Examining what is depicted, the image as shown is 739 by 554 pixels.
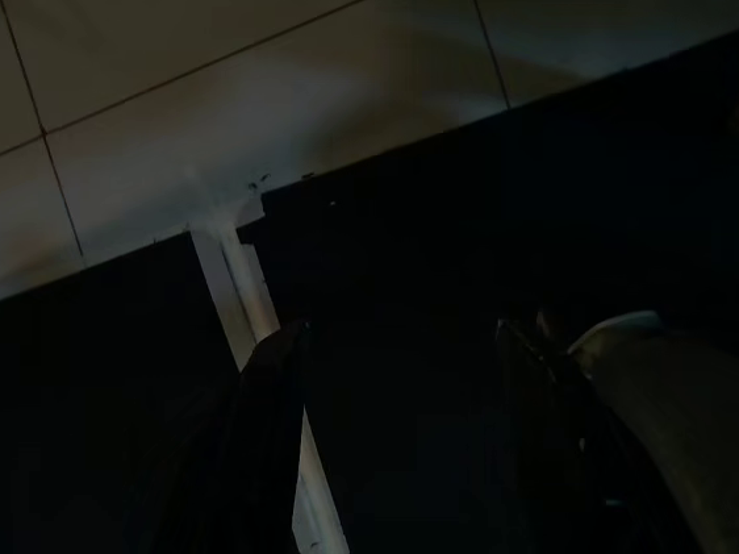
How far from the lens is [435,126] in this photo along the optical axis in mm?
560

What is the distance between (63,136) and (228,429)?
0.672 metres

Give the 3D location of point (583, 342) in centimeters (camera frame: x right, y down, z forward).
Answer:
(9.9, 3.1, 24.6)

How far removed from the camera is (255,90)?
586 mm

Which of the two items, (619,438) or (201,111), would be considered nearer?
(619,438)

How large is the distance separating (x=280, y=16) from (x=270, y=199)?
0.198m

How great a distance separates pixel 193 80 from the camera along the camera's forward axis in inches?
23.55

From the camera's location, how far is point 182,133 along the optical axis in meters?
0.601

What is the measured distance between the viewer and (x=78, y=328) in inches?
24.76

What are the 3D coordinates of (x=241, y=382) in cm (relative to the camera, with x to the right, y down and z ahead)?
(-2.0, 1.6, 8.4)

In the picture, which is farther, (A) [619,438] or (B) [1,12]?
(B) [1,12]

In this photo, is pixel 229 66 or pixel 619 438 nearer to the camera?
pixel 619 438

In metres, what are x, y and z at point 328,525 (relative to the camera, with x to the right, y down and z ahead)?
(-0.045, 0.273, 0.585)

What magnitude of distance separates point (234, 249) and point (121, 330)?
0.166 meters

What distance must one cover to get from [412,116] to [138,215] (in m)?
0.327

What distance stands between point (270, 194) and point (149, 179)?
145mm

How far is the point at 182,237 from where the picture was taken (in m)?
0.605

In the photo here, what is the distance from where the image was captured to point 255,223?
589 mm

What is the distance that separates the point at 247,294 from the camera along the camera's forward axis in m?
0.591

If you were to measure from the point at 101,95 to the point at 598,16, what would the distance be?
54.7 cm

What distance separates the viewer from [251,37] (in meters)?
0.586
